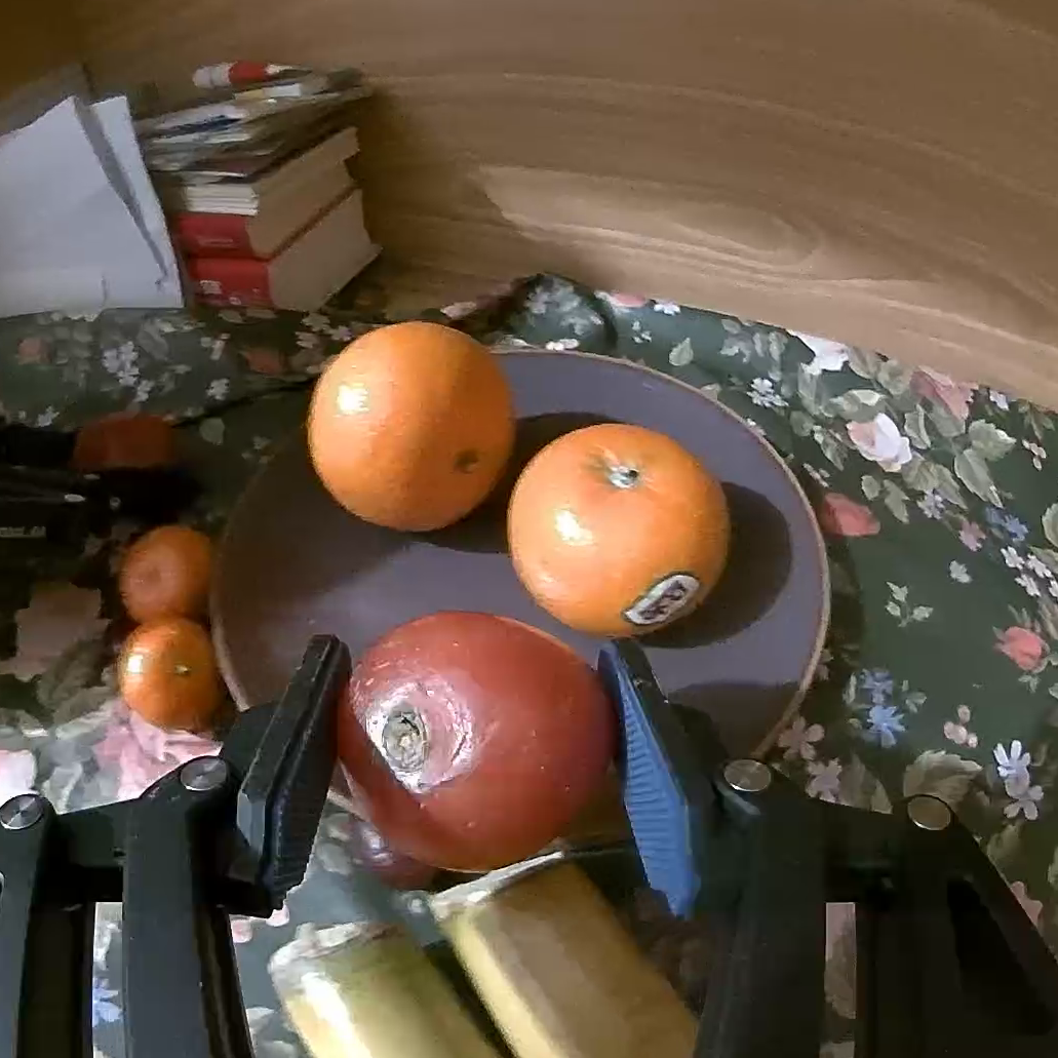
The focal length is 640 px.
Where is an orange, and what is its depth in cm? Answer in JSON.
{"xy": [621, 526], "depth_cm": 15.8}
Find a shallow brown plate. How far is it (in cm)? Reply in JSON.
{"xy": [302, 567], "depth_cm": 20.7}
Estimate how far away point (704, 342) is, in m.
0.301
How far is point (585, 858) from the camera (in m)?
0.143
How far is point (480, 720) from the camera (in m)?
0.089
